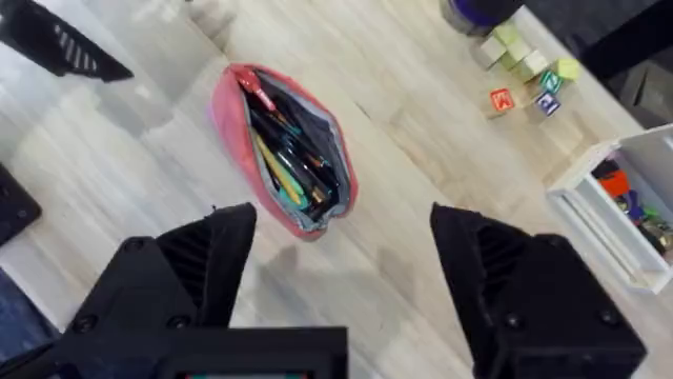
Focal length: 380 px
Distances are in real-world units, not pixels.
Please compute the straight-line distance between the point at (224, 75) and the point at (523, 140). No need to be exact.
=> 17 inches.
What's the depth to the point at (199, 166)? No need to be exact.
=> 19 inches.
I need the actual distance from the point at (495, 115) to the point at (631, 202), not the on-screen one. No need to be exact.
=> 9 inches.
Estimate the distance between the camera and the point at (495, 115). No need to be exact.
=> 22 inches.
From the camera's point of view, which is nearer: the point at (523, 140) or the point at (224, 75)?
=> The point at (224, 75).
distance camera the point at (631, 202)
No need to be exact.
=> 21 inches.
